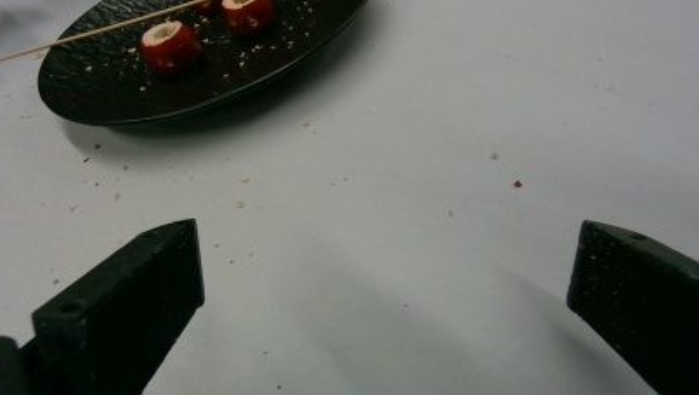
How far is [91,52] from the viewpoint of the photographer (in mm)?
238

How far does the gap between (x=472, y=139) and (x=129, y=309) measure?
0.129 m

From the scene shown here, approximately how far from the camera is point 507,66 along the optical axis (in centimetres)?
17.1

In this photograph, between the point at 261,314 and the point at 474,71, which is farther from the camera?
the point at 474,71

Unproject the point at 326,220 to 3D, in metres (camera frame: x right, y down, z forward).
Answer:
(-0.008, 0.009, 0.140)

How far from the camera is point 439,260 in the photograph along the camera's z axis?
0.121 meters

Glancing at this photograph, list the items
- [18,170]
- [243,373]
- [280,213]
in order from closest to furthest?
[243,373] → [280,213] → [18,170]

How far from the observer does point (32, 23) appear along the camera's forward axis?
34.0 cm

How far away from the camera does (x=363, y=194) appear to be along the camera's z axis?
0.471 ft

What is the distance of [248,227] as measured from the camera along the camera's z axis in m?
0.145

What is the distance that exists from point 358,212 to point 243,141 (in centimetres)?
7.3

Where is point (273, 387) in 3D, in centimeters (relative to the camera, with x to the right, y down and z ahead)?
(-2.2, 5.5, 10.8)

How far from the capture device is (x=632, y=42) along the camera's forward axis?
16.4 centimetres

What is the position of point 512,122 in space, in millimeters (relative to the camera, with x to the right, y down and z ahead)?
(65, -30, 150)

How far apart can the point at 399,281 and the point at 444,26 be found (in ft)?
0.483

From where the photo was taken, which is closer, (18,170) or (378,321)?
(378,321)

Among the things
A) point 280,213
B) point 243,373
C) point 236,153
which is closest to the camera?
point 243,373

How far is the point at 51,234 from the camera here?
0.166 metres

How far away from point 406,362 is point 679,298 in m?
0.065

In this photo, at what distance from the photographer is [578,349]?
98 millimetres

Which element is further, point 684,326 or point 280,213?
point 280,213

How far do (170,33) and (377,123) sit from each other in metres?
0.130

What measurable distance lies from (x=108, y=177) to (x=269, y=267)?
0.109m
